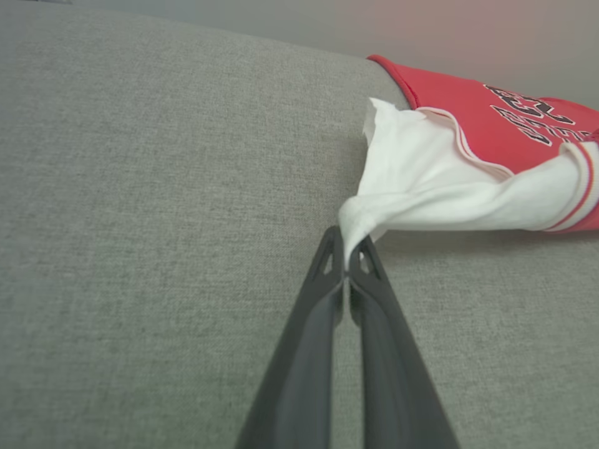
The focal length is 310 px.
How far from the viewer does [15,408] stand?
3.89 inches

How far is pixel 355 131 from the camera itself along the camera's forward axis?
19.6cm

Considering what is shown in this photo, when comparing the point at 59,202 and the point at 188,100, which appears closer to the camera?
the point at 59,202

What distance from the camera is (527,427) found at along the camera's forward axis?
115 millimetres

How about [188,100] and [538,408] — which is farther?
[188,100]

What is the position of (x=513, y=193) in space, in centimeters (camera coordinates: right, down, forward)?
(9.7, -1.4, 12.7)

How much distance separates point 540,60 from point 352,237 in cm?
61.7

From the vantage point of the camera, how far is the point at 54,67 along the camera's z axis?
7.36 inches

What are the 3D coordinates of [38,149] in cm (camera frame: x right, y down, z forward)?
(-12.2, -3.6, 15.1)

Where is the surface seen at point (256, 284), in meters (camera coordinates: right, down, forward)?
(-0.018, 0.025, 0.130)

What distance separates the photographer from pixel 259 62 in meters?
0.229

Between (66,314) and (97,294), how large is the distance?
1.1cm

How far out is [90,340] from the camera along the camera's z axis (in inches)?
4.39

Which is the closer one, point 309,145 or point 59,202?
point 59,202

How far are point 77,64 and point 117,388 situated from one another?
19.0 cm

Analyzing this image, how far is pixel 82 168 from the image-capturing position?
0.148 meters

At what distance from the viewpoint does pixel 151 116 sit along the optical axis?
0.174 metres

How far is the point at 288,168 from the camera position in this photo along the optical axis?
0.551 feet

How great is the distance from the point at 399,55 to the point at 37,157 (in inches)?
19.94

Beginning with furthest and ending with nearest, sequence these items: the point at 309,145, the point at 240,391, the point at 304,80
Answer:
the point at 304,80 → the point at 309,145 → the point at 240,391

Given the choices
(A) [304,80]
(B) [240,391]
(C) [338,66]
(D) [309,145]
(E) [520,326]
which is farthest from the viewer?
(C) [338,66]

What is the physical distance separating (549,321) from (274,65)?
0.792 feet

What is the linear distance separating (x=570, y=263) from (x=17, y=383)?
0.260 m
